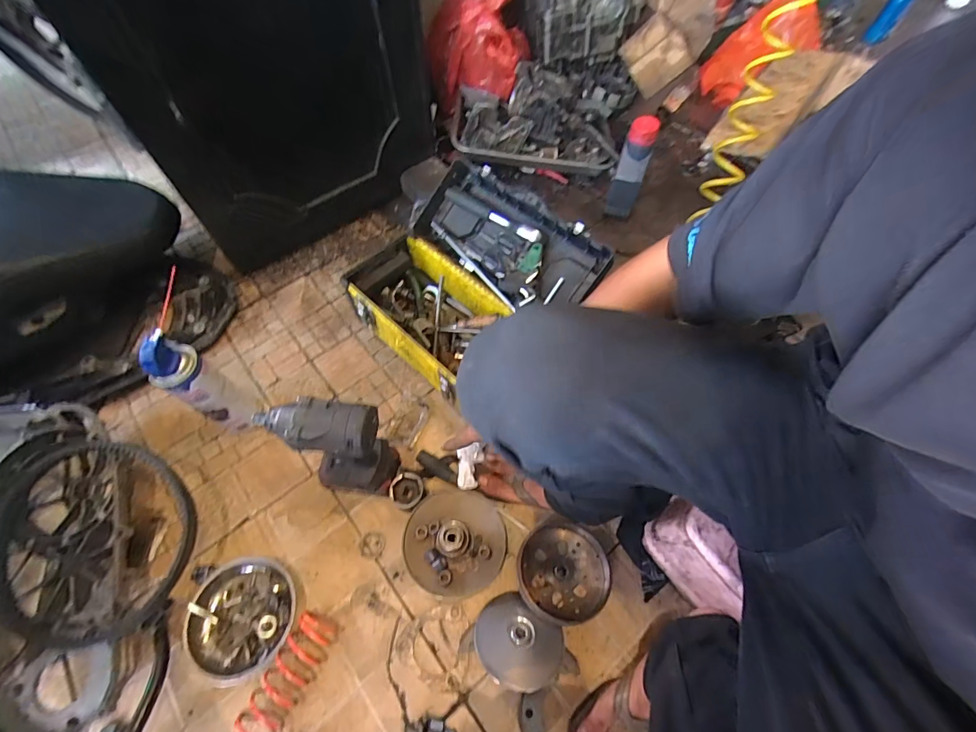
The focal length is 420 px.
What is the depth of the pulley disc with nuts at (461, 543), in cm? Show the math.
Opposite edges: (455, 489), (455, 599)
Actual size across the view ≈ 16.2 cm
Size in the image = 599 - 489 = 110 px
Depth = focal length · actual size / size in the image = 420 · 16.2 / 110 = 61.9 cm
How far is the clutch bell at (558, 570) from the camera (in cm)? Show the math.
Opposite edges: (562, 518), (562, 625)
Actual size across the view ≈ 15.8 cm
Size in the image = 625 - 518 = 107 px
Depth = focal length · actual size / size in the image = 420 · 15.8 / 107 = 62.0 cm
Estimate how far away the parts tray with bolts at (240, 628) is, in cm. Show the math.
Opposite edges: (238, 558), (238, 682)
Actual size across the view ≈ 17.5 cm
Size in the image = 682 - 558 = 124 px
Depth = focal length · actual size / size in the image = 420 · 17.5 / 124 = 59.3 cm
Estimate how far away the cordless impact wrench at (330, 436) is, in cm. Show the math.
Opposite edges: (257, 424), (388, 441)
Actual size across the view ≈ 18.9 cm
Size in the image = √((388 - 257)² + (441 - 424)²) = 132 px
Depth = focal length · actual size / size in the image = 420 · 18.9 / 132 = 60.1 cm
